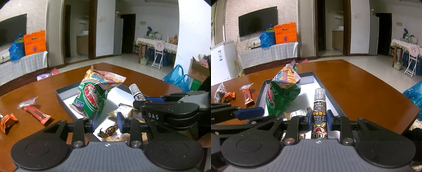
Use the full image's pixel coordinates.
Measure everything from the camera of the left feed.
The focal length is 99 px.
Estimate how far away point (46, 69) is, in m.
1.573
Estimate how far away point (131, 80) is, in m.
0.437
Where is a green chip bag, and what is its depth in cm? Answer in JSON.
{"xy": [92, 98], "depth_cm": 19.0}
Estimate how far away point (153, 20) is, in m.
3.163
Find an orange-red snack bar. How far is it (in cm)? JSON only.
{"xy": [37, 114], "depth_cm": 20.2}
